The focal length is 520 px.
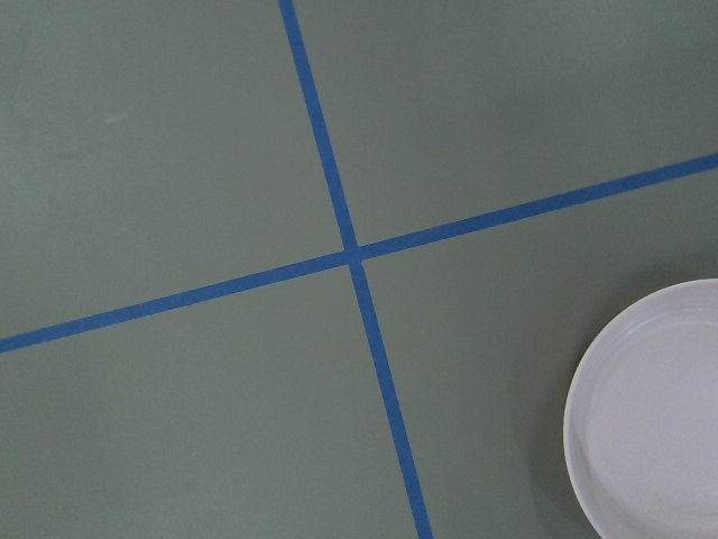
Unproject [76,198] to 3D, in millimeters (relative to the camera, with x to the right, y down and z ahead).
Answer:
(-209, -54, 385)

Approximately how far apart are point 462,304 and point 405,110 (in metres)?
0.14

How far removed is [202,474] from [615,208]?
1.142ft

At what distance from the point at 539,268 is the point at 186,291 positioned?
0.827 ft

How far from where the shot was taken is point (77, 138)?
387 millimetres

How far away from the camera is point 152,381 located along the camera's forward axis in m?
0.38

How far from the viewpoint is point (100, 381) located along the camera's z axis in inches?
14.93

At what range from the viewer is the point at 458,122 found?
1.222 ft

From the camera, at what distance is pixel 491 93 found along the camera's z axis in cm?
37.2

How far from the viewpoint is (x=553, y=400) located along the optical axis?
0.36m

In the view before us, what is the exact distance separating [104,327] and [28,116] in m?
0.17

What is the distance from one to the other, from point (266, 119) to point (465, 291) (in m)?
0.19

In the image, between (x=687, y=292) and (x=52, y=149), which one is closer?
(x=687, y=292)

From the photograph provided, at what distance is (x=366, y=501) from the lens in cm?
36.7

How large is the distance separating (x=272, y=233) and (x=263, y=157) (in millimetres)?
55

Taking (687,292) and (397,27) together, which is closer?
(687,292)

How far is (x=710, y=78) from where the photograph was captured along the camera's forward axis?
1.195ft

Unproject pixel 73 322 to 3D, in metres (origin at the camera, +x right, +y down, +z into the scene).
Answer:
(-0.209, 0.037, 0.382)

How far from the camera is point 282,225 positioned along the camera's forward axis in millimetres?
376

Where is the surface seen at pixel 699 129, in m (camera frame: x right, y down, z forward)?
(0.239, -0.100, 0.364)

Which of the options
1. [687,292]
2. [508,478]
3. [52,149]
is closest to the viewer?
[687,292]

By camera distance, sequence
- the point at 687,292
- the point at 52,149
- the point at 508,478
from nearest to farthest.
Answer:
1. the point at 687,292
2. the point at 508,478
3. the point at 52,149
